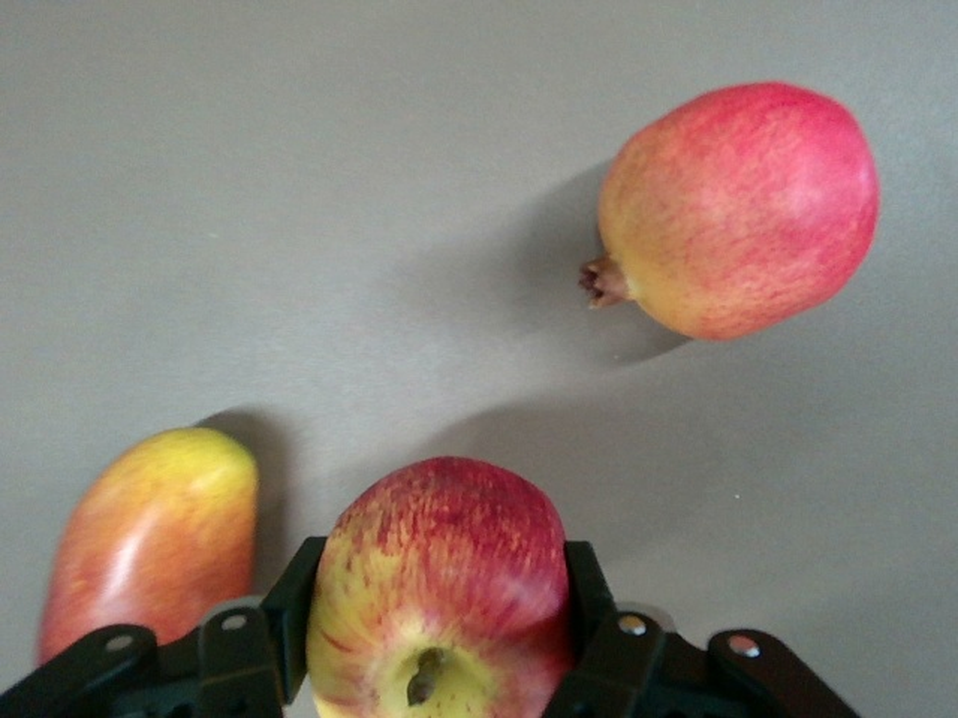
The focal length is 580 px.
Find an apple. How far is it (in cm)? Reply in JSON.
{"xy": [440, 606], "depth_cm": 11.6}
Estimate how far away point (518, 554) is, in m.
0.123
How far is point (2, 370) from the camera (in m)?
0.231
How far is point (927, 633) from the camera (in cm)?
22.2
